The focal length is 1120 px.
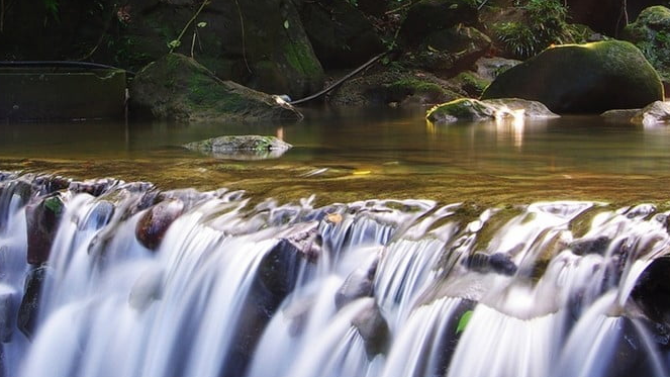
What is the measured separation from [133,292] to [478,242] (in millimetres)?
1569

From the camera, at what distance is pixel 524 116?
1068 cm

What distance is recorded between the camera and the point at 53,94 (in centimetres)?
1009

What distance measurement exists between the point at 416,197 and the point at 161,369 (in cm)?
125

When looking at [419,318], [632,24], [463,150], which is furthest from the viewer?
[632,24]

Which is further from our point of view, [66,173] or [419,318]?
[66,173]

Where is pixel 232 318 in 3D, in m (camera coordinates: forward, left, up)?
(4.38, 0.40, -0.51)

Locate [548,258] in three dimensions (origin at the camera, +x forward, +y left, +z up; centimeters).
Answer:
(381, -73, -24)

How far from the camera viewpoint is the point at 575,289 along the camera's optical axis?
3.67 metres

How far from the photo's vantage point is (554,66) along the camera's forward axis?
11.4m

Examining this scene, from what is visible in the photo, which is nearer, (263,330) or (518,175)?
(263,330)

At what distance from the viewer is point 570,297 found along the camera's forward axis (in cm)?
367

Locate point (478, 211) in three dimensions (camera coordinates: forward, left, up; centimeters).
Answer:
(428, -55, -9)

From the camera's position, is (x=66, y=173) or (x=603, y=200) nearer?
(x=603, y=200)

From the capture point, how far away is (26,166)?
581cm

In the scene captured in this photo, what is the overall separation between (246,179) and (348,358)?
1.57 metres

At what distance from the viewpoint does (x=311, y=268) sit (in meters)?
4.30

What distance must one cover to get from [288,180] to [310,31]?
9.21m

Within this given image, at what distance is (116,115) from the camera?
1029 centimetres

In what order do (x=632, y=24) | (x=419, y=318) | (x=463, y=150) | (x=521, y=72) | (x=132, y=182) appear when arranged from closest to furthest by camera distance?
(x=419, y=318)
(x=132, y=182)
(x=463, y=150)
(x=521, y=72)
(x=632, y=24)

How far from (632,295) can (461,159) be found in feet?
9.49

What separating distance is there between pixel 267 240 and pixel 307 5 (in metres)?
10.2

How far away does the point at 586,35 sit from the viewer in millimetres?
17591
